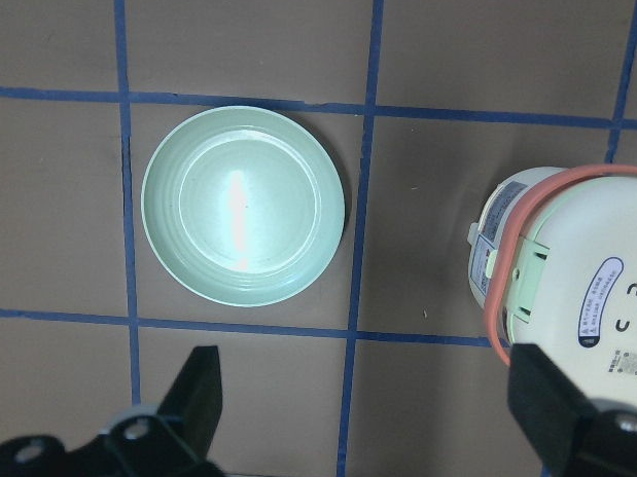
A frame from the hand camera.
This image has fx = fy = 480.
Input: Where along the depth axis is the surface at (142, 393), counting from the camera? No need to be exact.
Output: 53 cm
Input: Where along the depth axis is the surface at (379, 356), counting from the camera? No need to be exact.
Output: 52 cm
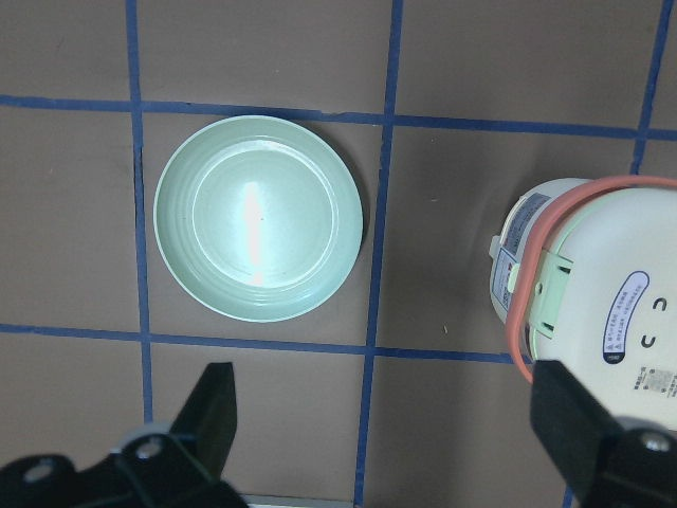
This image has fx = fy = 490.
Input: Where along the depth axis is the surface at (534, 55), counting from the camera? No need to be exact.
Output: 46 cm
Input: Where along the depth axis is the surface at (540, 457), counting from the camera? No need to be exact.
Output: 53 cm
